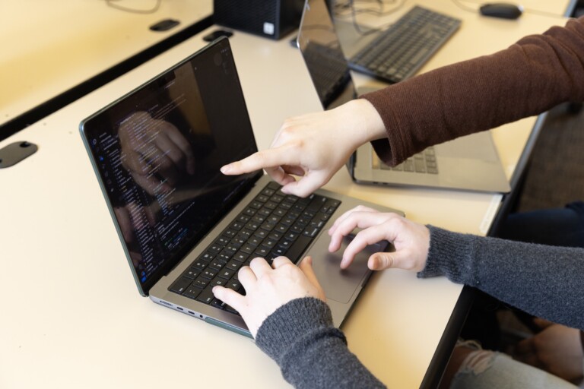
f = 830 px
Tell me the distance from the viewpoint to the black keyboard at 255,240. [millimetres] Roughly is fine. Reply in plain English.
From the viewpoint of this photo, the black keyboard at 255,240 is 1017 mm away.
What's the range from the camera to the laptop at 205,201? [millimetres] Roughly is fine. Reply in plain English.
From the lens, the laptop at 205,201 is about 1021 mm away.
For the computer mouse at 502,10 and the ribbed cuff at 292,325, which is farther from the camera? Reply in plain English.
For the computer mouse at 502,10 versus the ribbed cuff at 292,325, the deeper object is the computer mouse.
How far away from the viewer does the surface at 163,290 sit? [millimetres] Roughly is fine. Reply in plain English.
The depth of the surface at 163,290 is 955 mm.
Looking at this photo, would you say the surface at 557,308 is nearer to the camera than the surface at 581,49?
Yep
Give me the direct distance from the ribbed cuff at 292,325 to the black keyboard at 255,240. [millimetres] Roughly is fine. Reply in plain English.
The 3D distance between the ribbed cuff at 292,325 and the black keyboard at 255,240 comes to 158 mm.
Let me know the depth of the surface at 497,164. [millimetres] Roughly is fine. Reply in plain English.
The picture puts the surface at 497,164 at a depth of 1211 mm.
